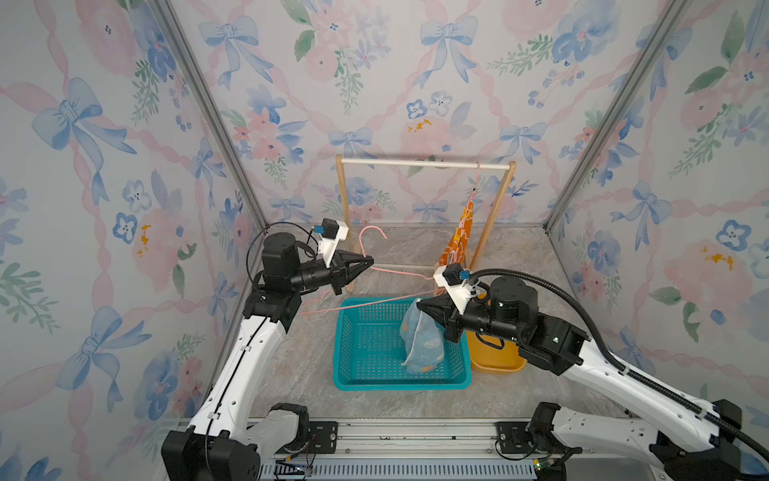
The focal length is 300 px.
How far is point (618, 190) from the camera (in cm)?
91.2
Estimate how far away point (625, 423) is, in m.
0.538
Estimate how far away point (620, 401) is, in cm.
45.1
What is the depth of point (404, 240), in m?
1.190
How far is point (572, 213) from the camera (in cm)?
112.4
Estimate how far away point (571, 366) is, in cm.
45.8
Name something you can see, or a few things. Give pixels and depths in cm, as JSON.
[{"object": "wooden hanger rack", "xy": [343, 176], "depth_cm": 78.0}]
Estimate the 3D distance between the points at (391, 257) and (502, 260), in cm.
41.8
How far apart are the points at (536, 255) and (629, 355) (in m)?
0.425
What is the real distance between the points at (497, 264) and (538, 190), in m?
0.328
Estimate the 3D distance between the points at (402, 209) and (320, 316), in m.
0.534
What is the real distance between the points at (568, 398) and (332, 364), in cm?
65.5
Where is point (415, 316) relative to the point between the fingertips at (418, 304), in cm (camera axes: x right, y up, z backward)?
-0.4, -3.0, -2.3
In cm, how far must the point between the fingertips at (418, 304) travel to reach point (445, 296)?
6.6
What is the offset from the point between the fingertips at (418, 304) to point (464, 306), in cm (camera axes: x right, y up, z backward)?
8.0, 0.7, 6.9
